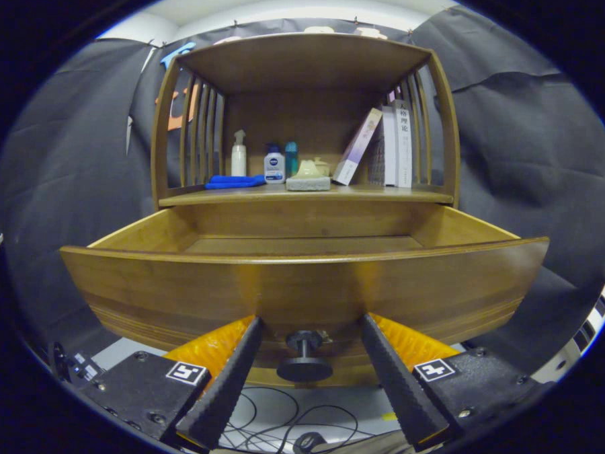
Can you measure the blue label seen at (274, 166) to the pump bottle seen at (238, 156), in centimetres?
It comes to 11.5 cm.
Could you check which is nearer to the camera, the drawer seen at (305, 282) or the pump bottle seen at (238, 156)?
The drawer is closer.
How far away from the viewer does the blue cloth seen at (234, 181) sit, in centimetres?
Estimated at 51.6 cm.
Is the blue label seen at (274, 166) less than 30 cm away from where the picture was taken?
Nope.
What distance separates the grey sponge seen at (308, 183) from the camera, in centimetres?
It's 33.4 cm away.
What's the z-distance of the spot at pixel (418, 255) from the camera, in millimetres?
It's 120 mm away.
